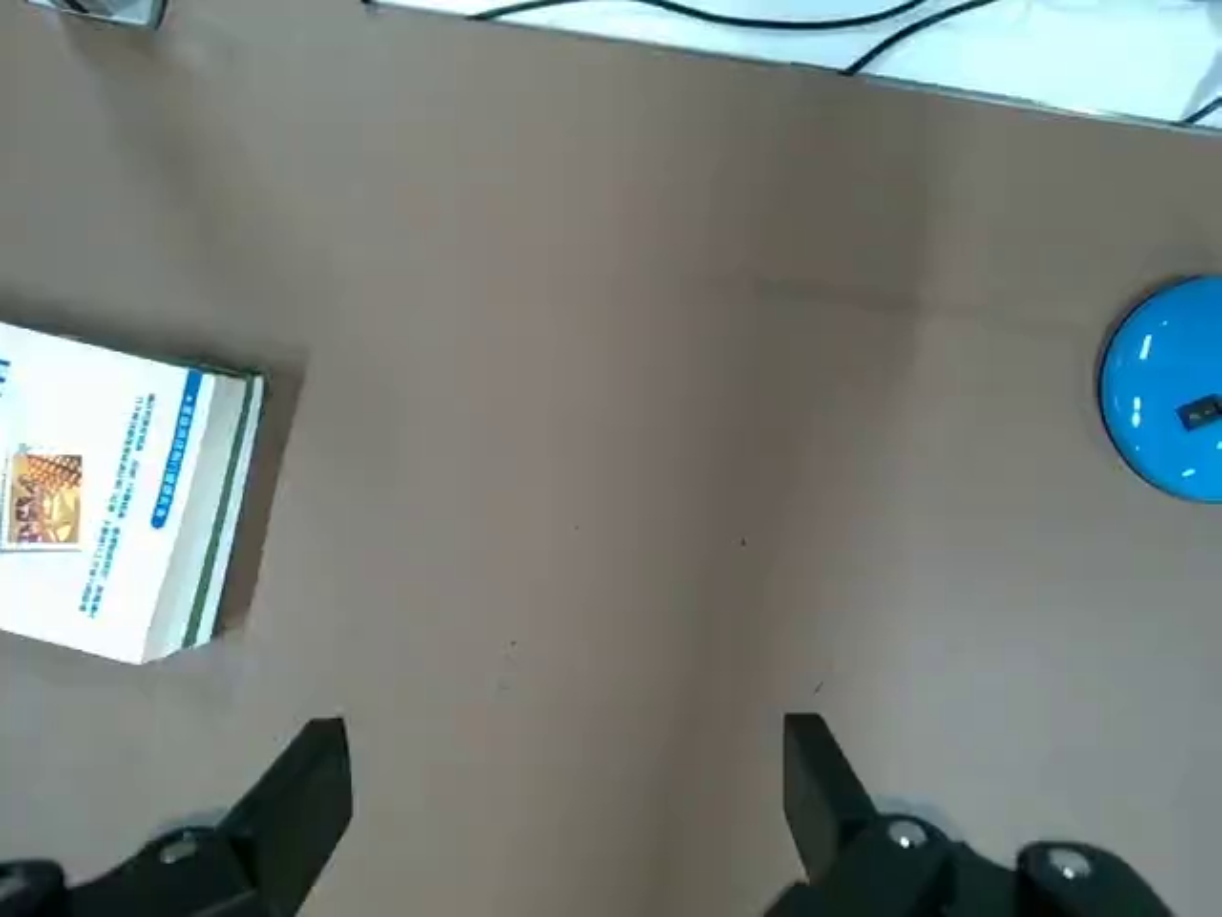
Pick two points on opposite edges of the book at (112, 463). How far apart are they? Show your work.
True size ~ 16.7 cm
Edges: (76, 649), (133, 356)
Apparent size = sqrt((133 - 76)**2 + (649 - 356)**2) = 298 px
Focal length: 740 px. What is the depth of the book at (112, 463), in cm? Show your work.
Depth = focal length * true size / apparent size = 740 * 16.7 / 298 = 41.5 cm
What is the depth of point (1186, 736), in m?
0.450
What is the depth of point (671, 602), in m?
0.455
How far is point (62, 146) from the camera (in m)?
0.467
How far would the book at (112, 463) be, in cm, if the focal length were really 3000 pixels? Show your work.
Depth = focal length * true size / apparent size = 3000 * 16.7 / 298 = 168.1 cm
